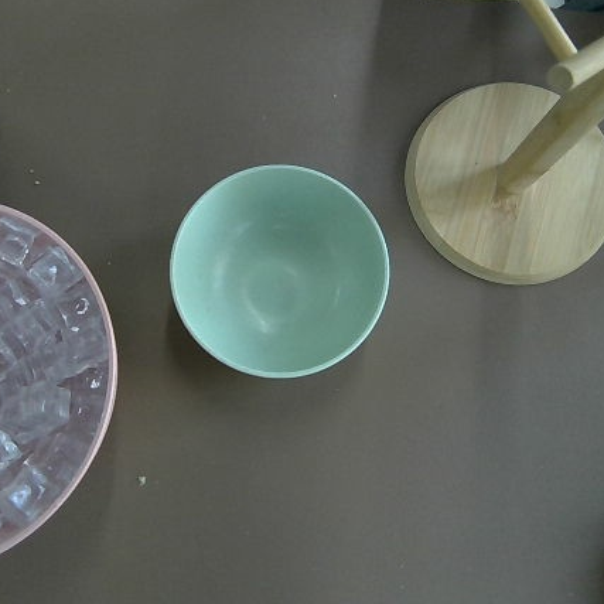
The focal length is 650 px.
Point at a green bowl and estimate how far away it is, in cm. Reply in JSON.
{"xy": [279, 253], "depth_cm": 44.6}
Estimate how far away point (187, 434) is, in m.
0.432
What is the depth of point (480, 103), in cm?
47.4
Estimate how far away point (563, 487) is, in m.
0.424
